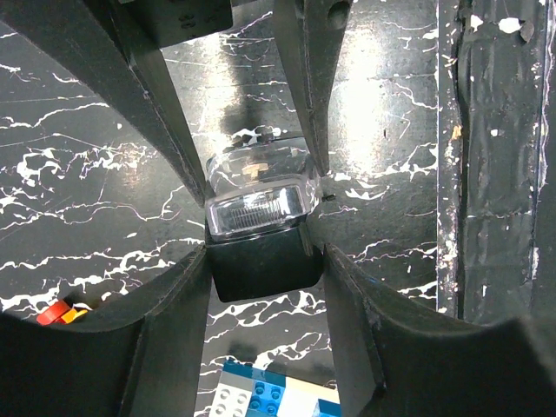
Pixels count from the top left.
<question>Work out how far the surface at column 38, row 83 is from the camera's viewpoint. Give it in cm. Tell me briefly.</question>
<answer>Somewhere near 30.8 cm.</answer>
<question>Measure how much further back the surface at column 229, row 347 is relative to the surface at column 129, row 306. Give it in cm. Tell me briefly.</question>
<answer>Around 25.4 cm deeper.</answer>
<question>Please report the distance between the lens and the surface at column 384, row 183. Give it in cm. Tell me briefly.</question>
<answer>Depth: 31.3 cm.</answer>
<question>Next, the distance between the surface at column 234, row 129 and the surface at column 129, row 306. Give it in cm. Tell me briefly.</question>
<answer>Looks like 24.3 cm.</answer>
